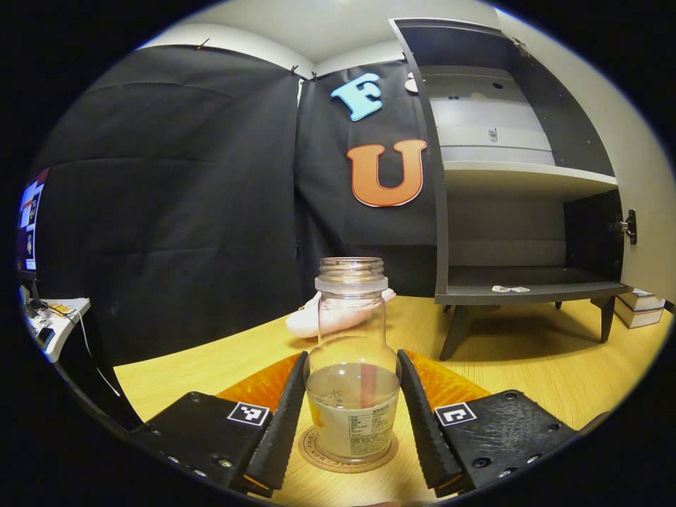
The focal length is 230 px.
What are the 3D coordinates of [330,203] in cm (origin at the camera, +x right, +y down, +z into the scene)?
(-3.2, -23.0, 88.7)

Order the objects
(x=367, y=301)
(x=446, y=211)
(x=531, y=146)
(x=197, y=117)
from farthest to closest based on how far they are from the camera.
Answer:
(x=197, y=117), (x=531, y=146), (x=446, y=211), (x=367, y=301)

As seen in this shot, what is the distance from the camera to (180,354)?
0.316 metres

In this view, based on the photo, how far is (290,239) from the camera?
937 mm

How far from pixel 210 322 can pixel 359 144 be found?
0.970 meters

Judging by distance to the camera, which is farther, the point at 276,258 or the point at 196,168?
the point at 276,258

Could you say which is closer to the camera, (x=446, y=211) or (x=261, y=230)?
(x=446, y=211)

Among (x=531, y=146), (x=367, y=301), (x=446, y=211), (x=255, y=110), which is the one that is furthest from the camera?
(x=255, y=110)

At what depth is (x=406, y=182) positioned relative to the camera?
28.54 inches

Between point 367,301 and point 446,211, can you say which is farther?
point 446,211

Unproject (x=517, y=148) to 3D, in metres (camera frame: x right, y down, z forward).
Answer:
(0.471, -0.327, 0.398)

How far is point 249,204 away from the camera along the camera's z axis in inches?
31.80

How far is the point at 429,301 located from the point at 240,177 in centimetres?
85.0

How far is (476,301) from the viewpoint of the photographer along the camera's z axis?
266 millimetres

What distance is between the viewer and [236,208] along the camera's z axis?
770 millimetres

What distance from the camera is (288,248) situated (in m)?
0.930

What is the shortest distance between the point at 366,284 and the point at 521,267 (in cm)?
51.9

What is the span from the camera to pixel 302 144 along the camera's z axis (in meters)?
0.947

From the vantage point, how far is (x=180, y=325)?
612 millimetres

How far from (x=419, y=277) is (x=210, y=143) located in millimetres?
963

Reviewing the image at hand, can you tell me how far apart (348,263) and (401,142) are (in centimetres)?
81.5

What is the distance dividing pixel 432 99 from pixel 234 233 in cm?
84.6

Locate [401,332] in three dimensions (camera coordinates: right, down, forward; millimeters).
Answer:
(139, 201, 463)
